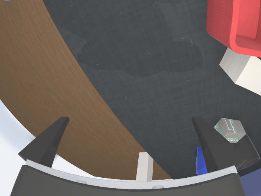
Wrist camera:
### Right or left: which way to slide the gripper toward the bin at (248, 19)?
Aligning the TCP with the bin at (248, 19) requires a shift to the right.

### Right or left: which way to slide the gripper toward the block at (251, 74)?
Aligning the TCP with the block at (251, 74) requires a shift to the right.

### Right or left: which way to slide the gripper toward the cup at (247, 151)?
Aligning the TCP with the cup at (247, 151) requires a shift to the right.

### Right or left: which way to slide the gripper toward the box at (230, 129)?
Aligning the TCP with the box at (230, 129) requires a shift to the right.

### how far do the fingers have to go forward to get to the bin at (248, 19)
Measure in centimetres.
To be level with the bin at (248, 19), the gripper must still advance 8.7cm.

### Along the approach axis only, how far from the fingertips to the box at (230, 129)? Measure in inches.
For the fingertips to be even with the box at (230, 129), the arm must advance 2.8in.

